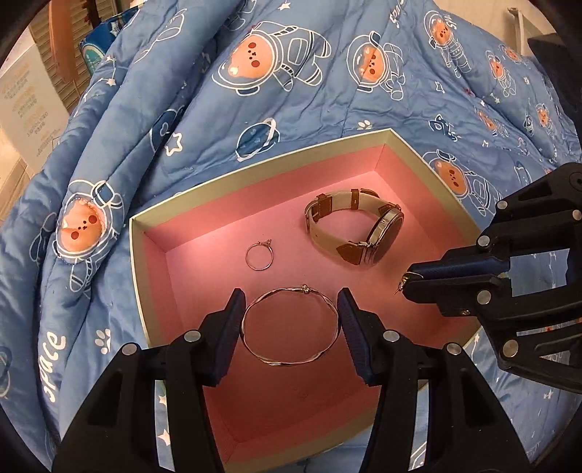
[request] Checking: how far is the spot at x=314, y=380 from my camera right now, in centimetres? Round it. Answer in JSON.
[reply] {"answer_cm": 11}
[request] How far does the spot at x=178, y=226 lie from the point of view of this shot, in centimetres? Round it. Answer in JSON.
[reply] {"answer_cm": 14}
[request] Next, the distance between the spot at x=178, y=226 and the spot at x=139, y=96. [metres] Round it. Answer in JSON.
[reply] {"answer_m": 0.11}
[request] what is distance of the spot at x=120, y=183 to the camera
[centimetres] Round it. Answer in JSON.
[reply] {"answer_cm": 13}
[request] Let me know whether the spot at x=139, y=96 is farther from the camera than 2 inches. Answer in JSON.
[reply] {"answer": true}
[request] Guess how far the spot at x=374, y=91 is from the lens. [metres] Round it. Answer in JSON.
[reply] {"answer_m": 0.21}
